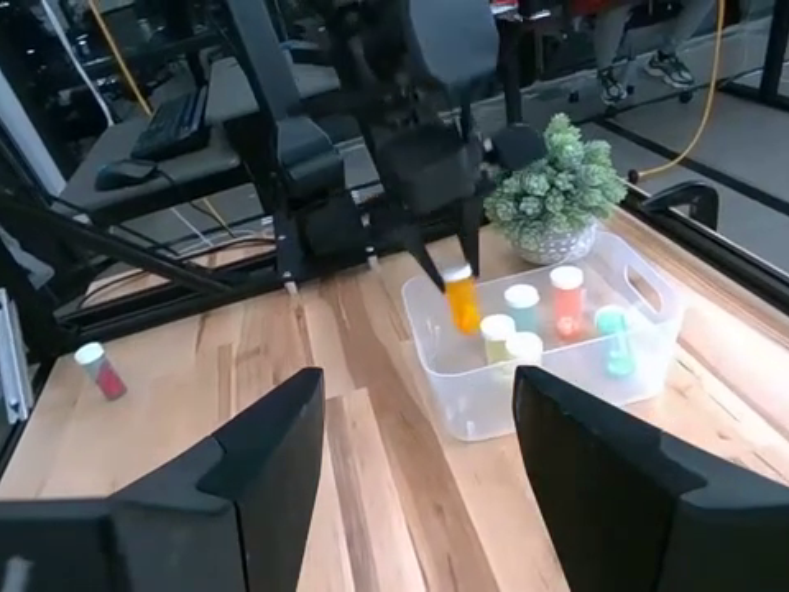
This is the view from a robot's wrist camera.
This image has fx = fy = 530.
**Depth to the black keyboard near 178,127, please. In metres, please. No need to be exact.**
About 1.10m

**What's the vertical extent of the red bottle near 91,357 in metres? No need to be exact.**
About 0.06m

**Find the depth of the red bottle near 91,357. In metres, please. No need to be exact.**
About 0.53m

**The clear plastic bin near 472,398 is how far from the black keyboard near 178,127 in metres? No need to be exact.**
About 0.96m

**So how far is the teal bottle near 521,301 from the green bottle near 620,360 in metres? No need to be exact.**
About 0.09m

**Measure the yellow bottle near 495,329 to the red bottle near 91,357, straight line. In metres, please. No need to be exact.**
About 0.40m

